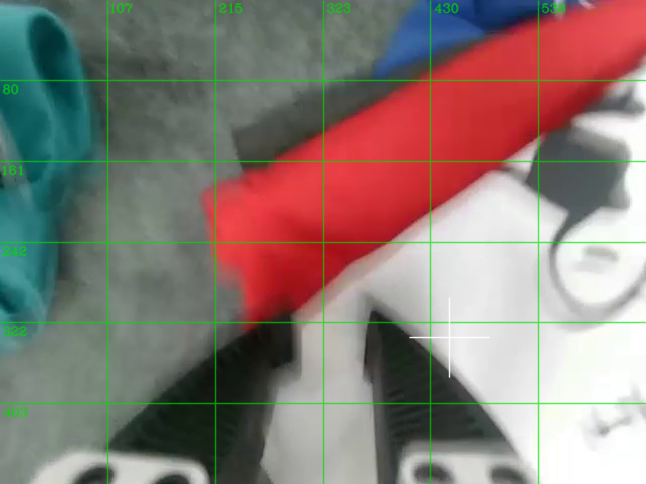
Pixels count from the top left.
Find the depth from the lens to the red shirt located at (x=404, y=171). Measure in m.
About 0.152 meters
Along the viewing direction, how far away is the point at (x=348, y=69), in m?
About 0.175 meters
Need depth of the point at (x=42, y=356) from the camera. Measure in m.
About 0.179 meters
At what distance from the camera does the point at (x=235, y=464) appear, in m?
About 0.083 meters
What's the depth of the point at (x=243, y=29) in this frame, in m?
About 0.169 meters
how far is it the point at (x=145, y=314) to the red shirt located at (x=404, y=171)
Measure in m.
About 0.113 meters
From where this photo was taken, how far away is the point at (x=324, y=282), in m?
About 0.149 meters
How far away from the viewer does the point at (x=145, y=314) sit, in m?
About 0.181 meters
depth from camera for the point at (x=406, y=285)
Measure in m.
About 0.149 meters
